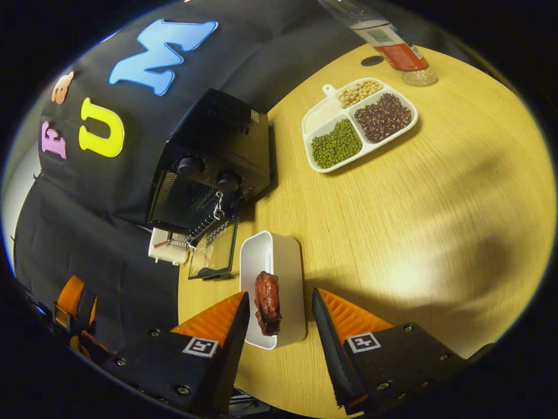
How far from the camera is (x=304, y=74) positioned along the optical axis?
0.350 metres

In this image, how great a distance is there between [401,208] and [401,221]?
0.041ft

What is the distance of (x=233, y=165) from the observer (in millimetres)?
256

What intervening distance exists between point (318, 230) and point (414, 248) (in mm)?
108

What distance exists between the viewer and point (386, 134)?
148 millimetres

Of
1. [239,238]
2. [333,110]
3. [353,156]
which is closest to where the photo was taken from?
[353,156]

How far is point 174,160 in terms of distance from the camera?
22.6cm

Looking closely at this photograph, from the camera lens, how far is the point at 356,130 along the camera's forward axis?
177 millimetres

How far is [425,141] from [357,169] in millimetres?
83

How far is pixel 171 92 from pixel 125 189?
0.586 m

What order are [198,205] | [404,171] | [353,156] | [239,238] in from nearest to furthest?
1. [404,171]
2. [353,156]
3. [239,238]
4. [198,205]

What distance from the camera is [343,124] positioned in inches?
7.65

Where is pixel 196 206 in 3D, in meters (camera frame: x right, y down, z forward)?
(-0.239, -0.009, 0.510)

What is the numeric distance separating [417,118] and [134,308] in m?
1.592

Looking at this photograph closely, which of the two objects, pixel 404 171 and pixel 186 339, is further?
pixel 404 171

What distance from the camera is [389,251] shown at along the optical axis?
13.2 cm

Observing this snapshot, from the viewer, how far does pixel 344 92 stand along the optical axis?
198 millimetres

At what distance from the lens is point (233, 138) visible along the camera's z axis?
0.901 feet

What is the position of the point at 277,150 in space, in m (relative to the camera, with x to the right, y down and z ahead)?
(-0.002, -0.127, 0.342)

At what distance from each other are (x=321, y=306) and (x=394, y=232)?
0.290 ft

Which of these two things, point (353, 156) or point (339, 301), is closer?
point (339, 301)

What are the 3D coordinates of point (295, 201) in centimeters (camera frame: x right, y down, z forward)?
(2.2, -1.2, 25.2)

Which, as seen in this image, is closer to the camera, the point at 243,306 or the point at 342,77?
the point at 243,306
